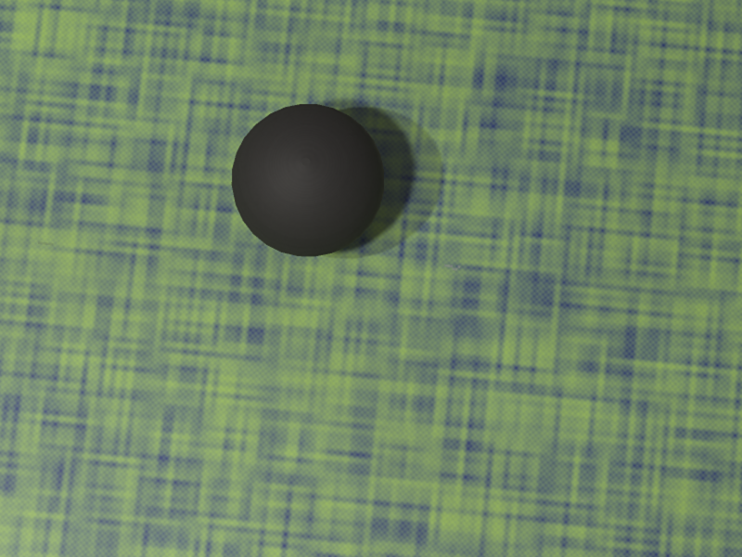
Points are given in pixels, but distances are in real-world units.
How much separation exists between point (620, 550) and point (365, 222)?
4.05 inches

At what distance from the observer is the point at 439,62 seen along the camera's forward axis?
2.168ft

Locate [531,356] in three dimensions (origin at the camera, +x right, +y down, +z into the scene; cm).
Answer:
(4.0, 2.0, 64.6)

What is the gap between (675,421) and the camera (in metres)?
0.643

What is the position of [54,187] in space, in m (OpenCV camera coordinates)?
(-0.081, -0.023, 0.655)

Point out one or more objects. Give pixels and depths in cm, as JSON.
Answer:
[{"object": "ball", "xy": [308, 180], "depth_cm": 61.6}]

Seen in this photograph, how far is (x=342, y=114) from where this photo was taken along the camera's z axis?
2.067 feet

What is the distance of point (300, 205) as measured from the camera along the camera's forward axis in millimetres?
618

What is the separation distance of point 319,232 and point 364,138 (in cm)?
2.6

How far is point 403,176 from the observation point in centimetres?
65.5

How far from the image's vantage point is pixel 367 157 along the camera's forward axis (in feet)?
2.050

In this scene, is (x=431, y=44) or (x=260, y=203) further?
(x=431, y=44)

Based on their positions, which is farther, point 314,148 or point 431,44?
point 431,44

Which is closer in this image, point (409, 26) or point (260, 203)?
point (260, 203)

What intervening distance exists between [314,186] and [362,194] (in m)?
0.013

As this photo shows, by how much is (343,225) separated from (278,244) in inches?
0.68

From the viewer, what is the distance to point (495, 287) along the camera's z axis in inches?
25.57

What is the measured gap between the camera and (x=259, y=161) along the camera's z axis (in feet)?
2.037
